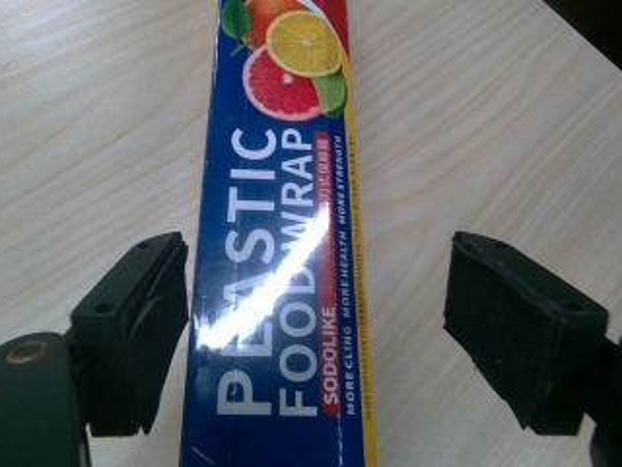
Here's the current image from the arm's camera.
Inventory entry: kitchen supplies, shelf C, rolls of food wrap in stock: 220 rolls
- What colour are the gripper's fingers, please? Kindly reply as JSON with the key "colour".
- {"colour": "black"}
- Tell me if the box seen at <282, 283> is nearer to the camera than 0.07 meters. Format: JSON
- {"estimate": false}
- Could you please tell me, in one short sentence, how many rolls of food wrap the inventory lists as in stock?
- The inventory lists 220 rolls of food wrap in stock.
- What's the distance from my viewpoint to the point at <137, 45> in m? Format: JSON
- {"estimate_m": 0.193}
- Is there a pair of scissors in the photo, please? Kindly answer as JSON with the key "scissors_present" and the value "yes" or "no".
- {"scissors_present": "no"}
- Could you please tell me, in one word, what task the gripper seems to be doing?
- Grasping
